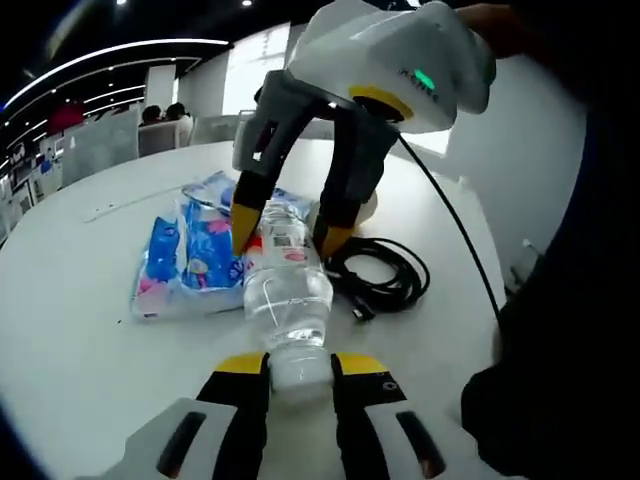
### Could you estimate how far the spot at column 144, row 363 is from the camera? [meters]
~0.103 m.

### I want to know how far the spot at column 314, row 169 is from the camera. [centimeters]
~50.1 cm.

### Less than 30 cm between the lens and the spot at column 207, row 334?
Yes.

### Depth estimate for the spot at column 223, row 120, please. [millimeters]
~1359 mm.

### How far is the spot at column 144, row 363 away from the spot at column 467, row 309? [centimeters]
~30.6 cm.

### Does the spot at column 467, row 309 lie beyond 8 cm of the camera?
Yes.

